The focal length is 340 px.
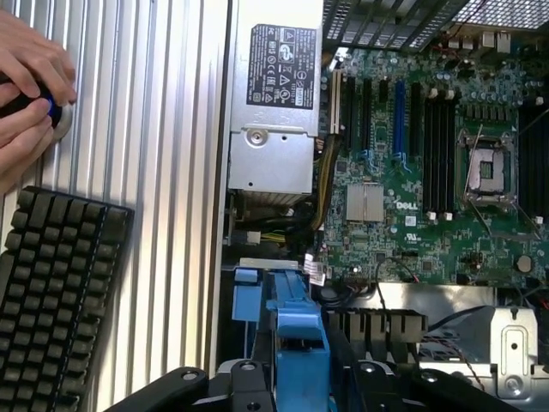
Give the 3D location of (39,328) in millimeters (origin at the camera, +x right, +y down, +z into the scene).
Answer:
(-251, 126, 357)

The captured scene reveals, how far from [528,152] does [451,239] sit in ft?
0.49

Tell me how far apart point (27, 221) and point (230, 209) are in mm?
251

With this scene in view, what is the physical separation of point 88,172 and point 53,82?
0.339ft

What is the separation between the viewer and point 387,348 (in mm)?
318

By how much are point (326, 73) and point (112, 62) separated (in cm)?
26.3

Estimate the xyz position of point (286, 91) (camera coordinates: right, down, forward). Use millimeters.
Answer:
(9, -88, 252)

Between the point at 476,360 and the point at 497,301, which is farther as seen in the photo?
the point at 497,301

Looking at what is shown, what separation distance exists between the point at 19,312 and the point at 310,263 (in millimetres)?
313

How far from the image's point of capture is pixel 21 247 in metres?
0.36

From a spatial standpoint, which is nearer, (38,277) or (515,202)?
(38,277)

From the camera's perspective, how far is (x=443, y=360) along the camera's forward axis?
1.052ft

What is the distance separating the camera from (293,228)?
1.090 feet

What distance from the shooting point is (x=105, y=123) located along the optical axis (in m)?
0.41

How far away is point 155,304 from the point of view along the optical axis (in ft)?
1.32

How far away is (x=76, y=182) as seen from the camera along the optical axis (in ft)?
1.31

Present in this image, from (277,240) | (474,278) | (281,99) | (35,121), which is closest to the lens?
(281,99)

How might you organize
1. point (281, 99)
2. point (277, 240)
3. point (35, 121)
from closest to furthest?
point (281, 99) < point (277, 240) < point (35, 121)

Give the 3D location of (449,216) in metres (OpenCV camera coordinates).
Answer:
(0.203, 0.008, 0.388)

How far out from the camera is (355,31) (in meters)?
0.38

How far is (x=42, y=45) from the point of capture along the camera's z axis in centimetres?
37.3

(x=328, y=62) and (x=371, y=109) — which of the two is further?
(x=371, y=109)

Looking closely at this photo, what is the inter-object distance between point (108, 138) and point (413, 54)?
388 mm
